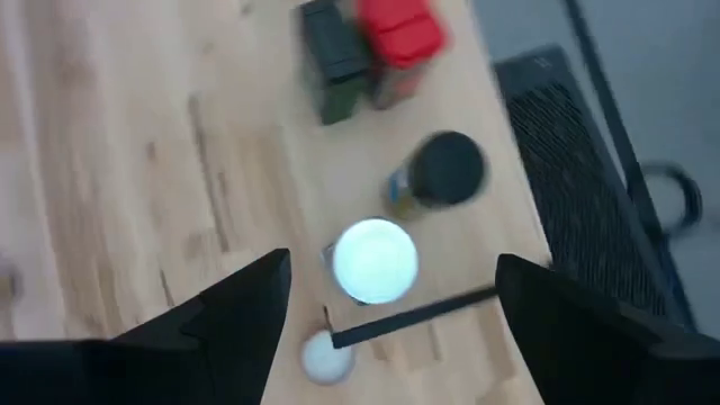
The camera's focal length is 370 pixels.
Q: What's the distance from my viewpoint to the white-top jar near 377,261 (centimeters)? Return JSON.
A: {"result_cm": 19}
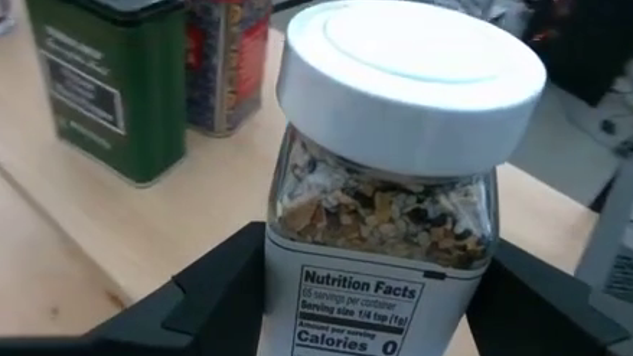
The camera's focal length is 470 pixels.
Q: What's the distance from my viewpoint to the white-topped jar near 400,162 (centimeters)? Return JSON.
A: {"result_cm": 7}
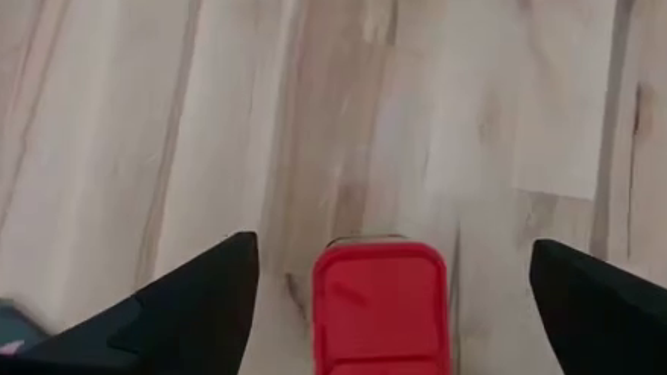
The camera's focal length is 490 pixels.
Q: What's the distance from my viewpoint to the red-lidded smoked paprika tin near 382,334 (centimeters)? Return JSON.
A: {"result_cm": 17}
